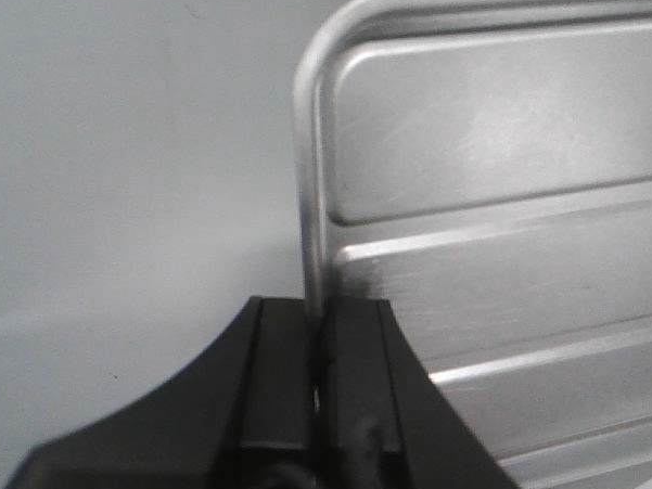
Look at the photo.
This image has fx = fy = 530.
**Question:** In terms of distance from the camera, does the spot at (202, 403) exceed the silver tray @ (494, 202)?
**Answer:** No.

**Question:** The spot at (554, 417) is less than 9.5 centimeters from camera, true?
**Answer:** No.

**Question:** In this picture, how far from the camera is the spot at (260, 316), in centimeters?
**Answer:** Close to 10.6 centimeters.

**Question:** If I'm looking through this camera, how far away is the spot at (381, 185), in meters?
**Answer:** Close to 0.118 meters.

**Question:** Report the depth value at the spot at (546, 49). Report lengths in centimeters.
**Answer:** Somewhere near 11.6 centimeters.

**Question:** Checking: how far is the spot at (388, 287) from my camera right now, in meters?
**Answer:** Close to 0.128 meters.

